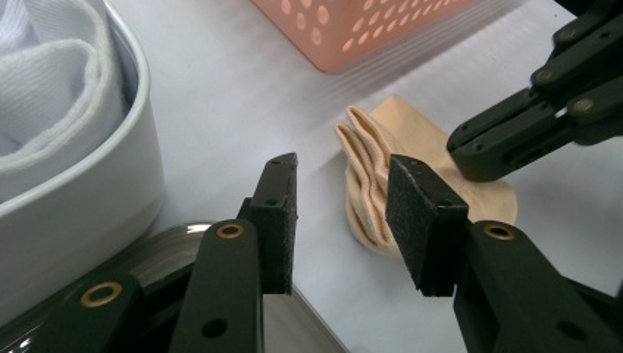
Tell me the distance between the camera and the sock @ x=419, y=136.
~7.2in
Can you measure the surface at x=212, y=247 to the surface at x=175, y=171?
~4.1in
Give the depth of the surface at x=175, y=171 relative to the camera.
~6.3in
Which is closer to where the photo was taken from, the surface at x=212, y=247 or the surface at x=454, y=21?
the surface at x=212, y=247
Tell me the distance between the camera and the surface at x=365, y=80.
~8.8in
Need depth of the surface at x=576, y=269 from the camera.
~7.7in
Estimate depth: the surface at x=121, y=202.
~4.1in
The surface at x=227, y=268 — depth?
~2.5in
